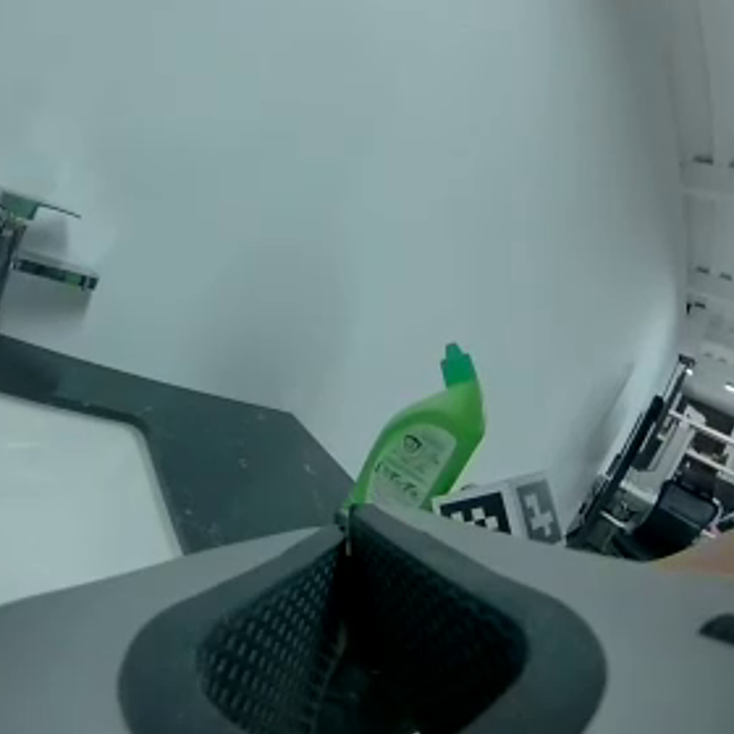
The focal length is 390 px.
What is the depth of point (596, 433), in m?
2.207
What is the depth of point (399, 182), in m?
0.678
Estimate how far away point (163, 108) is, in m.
0.428
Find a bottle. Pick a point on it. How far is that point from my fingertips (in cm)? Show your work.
Where the fingertips would meet: pixel (371, 500), depth ≈ 11.0 cm
Bottle: pixel (423, 433), depth ≈ 35.1 cm
Ahead = object depth - fingertip depth = 35.1 - 11.0 = 24.1 cm
Right of the fingertips ≈ 6.4 cm
Down from the fingertips ≈ 5.2 cm
Straight-line distance = √(ahead² + right² + down²) = √(24.1² + 6.4² + 5.2²) = 25.5 cm
